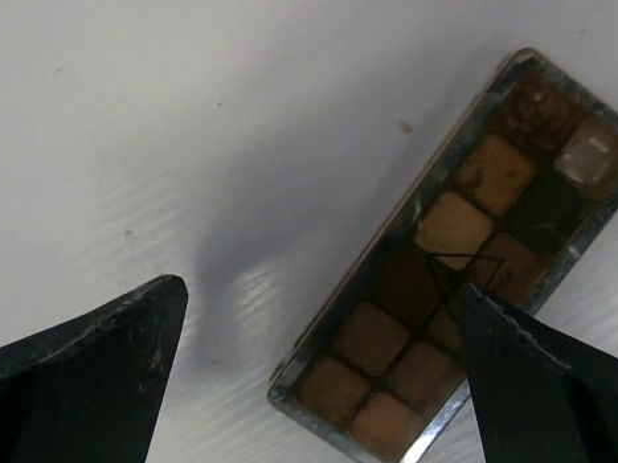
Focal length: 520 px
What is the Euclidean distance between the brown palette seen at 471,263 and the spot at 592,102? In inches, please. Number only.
2
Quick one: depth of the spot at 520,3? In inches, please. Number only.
6
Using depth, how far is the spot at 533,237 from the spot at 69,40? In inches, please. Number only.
6
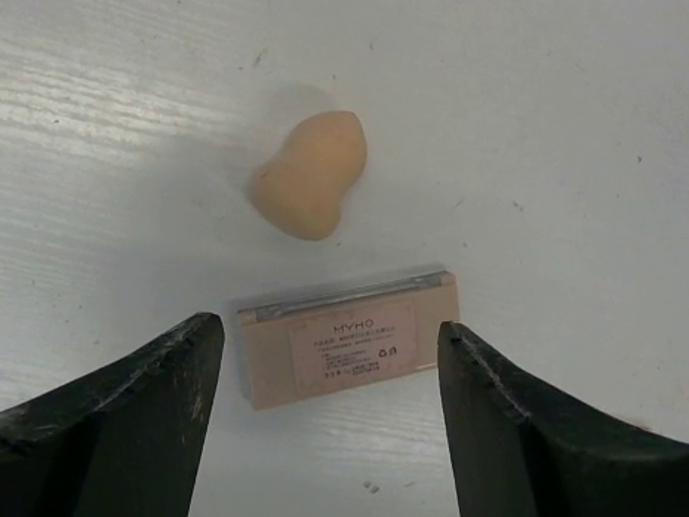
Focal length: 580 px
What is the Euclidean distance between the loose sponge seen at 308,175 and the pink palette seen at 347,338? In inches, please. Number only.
3
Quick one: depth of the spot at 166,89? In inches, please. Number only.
9
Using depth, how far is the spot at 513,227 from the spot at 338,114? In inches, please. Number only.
4
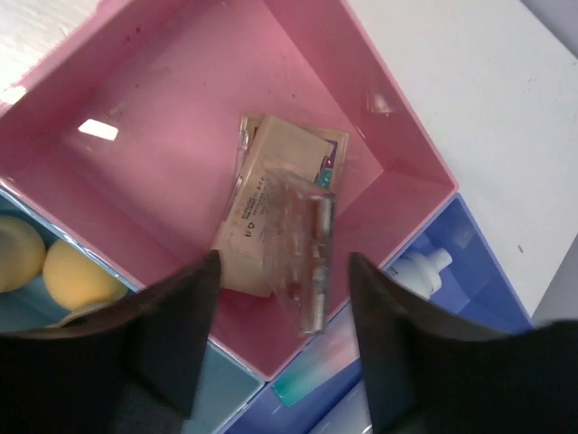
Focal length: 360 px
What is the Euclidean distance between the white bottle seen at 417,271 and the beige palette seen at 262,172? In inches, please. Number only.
5
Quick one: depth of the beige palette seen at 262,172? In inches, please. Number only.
8
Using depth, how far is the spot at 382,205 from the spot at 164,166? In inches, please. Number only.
5
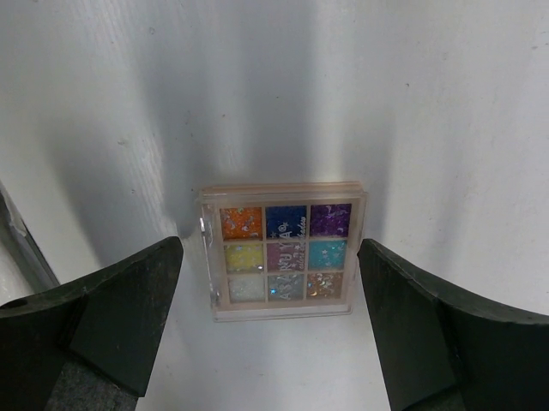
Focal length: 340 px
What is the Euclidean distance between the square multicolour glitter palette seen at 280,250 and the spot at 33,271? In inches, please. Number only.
5
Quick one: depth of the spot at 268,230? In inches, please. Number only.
6
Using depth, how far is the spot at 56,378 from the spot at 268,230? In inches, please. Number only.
4
